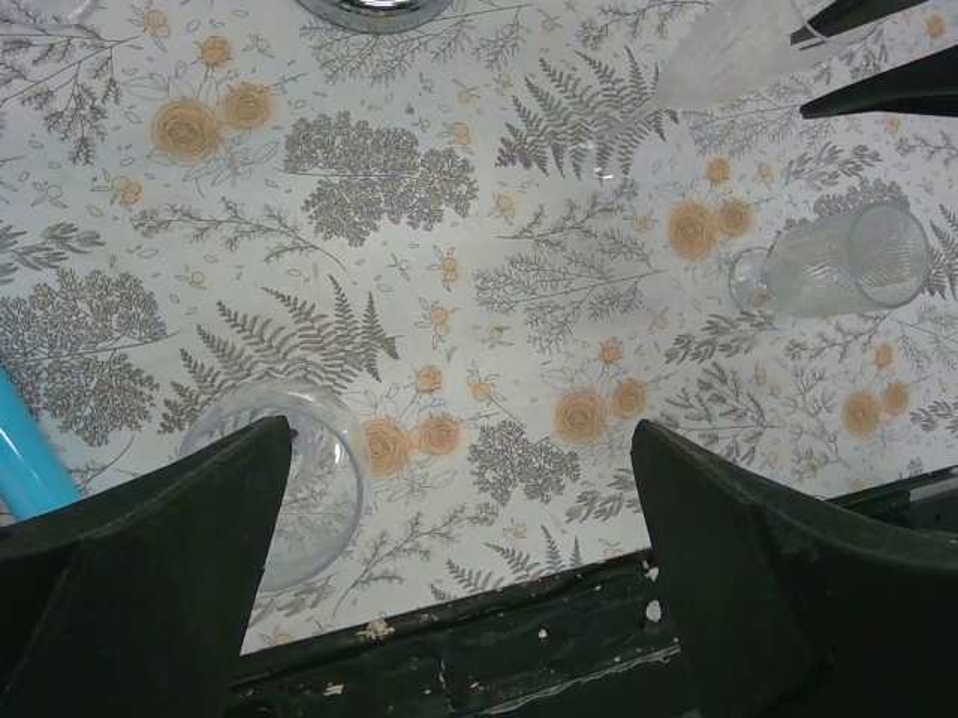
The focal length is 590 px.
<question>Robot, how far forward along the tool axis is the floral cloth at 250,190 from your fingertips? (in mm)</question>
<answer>244 mm.</answer>
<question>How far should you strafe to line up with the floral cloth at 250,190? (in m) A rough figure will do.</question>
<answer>Left: 0.14 m.</answer>
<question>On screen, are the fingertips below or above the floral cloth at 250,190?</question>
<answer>Below.</answer>
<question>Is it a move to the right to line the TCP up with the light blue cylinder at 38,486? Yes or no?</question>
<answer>No.</answer>
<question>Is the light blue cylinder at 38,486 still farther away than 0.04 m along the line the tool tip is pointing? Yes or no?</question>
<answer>Yes.</answer>
